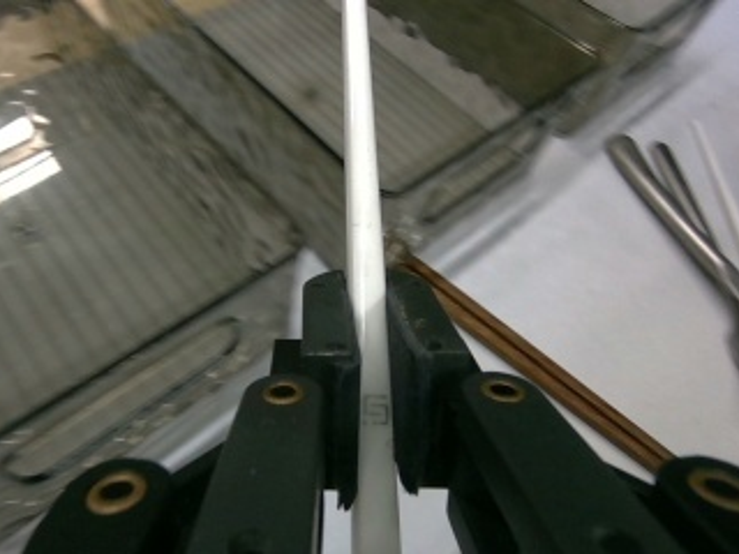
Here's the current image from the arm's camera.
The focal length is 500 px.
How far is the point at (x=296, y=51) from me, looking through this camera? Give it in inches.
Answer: 13.4
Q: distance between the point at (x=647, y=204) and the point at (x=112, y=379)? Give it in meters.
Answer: 0.310
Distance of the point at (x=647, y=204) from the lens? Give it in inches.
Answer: 12.5
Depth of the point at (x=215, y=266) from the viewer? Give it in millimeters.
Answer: 245
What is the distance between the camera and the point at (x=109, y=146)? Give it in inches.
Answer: 10.7
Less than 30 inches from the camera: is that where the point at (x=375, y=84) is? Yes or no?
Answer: Yes
